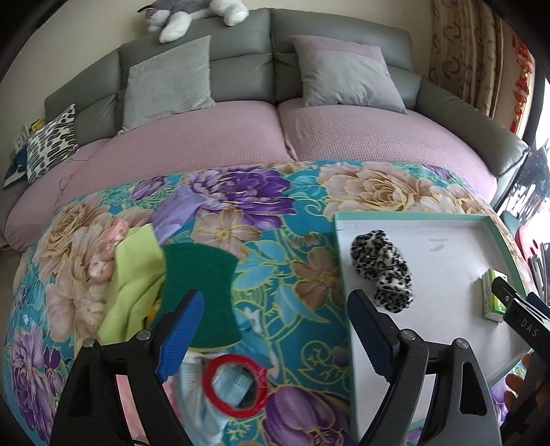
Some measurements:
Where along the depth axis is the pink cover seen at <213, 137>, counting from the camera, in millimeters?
Approximately 444 millimeters
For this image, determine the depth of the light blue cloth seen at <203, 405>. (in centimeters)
Approximately 11.4 centimeters
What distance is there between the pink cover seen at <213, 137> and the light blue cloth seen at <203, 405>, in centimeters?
Approximately 49.6 centimeters
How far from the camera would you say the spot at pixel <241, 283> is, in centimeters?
Approximately 21.1 centimeters
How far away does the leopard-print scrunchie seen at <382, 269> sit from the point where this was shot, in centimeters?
Approximately 16.7 centimeters
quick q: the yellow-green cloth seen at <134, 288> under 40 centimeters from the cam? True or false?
True
